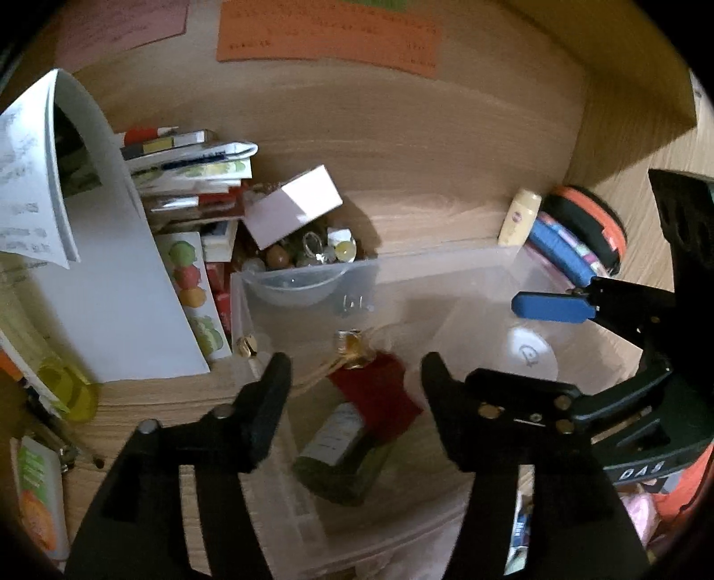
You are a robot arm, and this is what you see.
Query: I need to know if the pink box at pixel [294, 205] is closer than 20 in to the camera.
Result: yes
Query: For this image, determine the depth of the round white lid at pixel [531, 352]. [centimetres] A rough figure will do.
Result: 19 cm
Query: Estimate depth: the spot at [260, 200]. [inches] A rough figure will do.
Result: 7 in
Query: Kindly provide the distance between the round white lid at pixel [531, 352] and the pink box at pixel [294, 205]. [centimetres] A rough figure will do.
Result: 22 cm
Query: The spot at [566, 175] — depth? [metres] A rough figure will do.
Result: 0.35 m
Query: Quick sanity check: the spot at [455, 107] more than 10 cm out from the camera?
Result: yes
